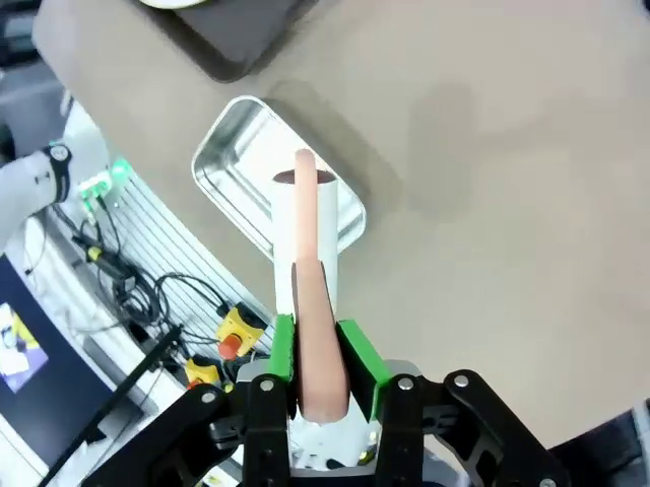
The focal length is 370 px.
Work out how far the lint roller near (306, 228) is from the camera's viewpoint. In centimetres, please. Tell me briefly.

I'd say 19.1 cm.

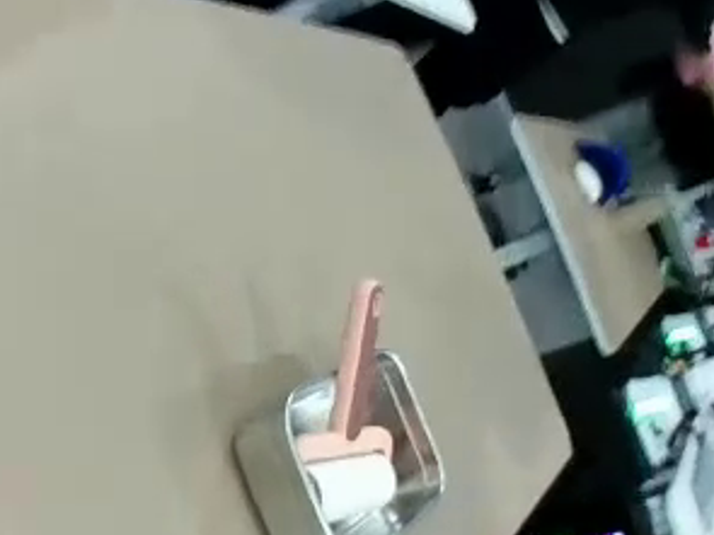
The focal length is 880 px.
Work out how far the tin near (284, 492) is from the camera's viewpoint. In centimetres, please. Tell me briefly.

I'd say 53.7 cm.

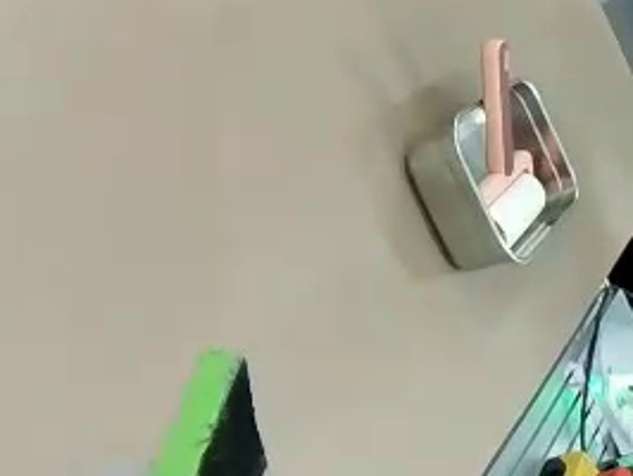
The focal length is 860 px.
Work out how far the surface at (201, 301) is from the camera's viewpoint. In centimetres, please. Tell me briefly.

I'd say 47.6 cm.

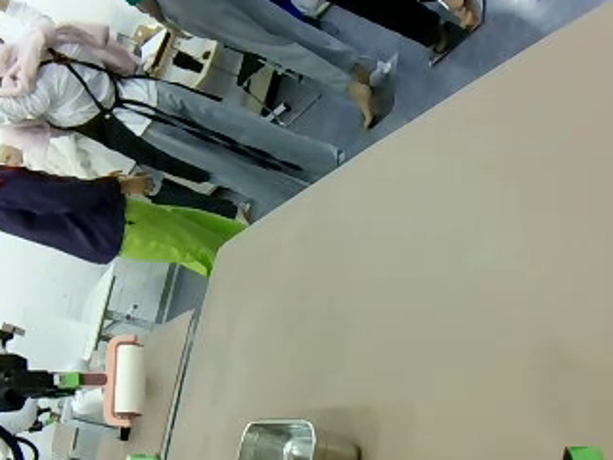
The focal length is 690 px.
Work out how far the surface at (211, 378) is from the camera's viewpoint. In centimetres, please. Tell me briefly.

I'd say 109.0 cm.

